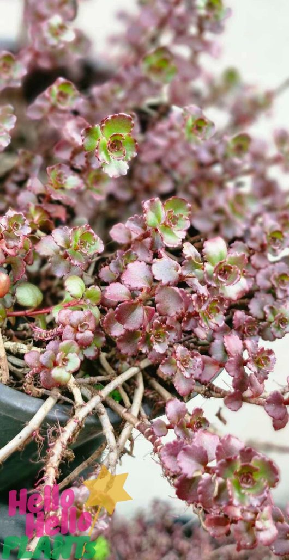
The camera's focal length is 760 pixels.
**Question:** how big is the rosette of leaves located at (x=220, y=477) lengthwise
**Answer:** My estimate is 77 millimeters.

**Question:** To pick up the pink succulent leaf located at (x=192, y=460), how wide is it across?
**Answer:** I'd put it at 15 millimeters.

**Question:** The rosette of leaves located at (x=220, y=477) and the bare stem located at (x=41, y=311): distance?
**Answer:** Somewhere around 139 millimeters.

